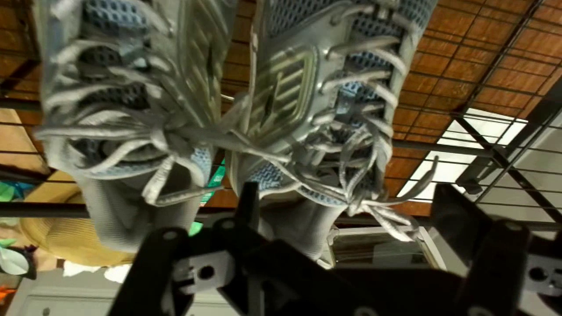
Operator: Where along the depth axis is the spot at column 101, row 122, counting from the camera? [mm] Roughly is fine.
Robot: 131 mm.
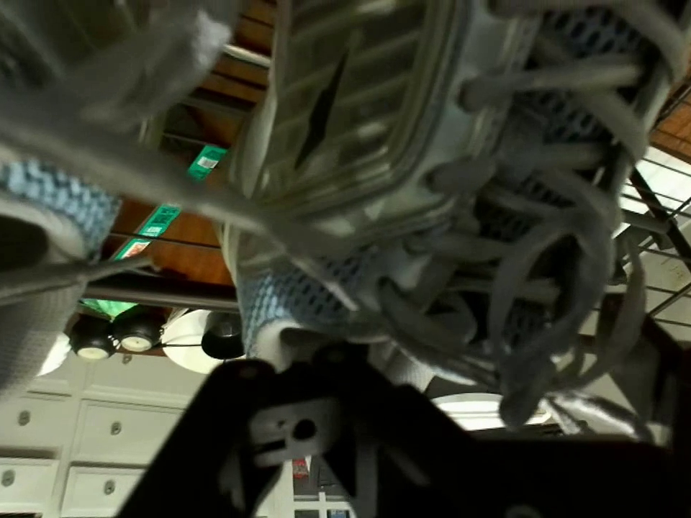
Operator: Where along the depth axis is the spot at column 324, row 147, counting from the camera? [mm] Roughly is fine.
Robot: 118 mm.
